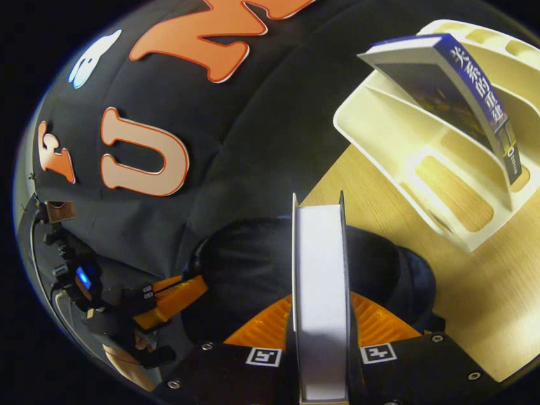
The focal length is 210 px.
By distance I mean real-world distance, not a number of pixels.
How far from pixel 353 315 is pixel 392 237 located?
0.268 m

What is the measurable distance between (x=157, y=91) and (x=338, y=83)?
429 mm

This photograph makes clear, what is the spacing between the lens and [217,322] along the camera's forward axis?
0.238 meters

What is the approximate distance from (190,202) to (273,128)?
0.340 m

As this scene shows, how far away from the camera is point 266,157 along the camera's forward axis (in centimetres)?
50.3

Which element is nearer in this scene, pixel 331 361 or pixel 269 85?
pixel 331 361

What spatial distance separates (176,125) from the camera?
16.65 inches

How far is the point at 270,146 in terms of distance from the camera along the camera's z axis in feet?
1.592

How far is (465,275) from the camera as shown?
15.5 cm

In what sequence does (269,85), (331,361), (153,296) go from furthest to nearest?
(269,85) > (153,296) > (331,361)

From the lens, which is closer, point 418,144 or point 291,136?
point 418,144

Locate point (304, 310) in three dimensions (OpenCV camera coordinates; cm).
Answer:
(1.7, 7.2, 10.6)

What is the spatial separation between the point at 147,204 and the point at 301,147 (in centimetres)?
54.7

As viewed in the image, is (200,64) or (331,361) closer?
(331,361)

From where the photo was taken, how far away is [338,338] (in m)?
0.091

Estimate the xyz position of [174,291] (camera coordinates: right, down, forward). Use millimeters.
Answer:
(-132, 128, 230)

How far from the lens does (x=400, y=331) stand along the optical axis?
6.9 cm

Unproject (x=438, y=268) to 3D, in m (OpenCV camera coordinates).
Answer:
(0.222, 0.104, 0.201)

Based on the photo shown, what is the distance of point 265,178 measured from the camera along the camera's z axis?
1.780ft

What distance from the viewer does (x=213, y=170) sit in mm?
513

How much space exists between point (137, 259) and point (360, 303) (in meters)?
0.929

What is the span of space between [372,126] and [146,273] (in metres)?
1.012

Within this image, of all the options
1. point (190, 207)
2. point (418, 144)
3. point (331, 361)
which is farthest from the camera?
point (190, 207)
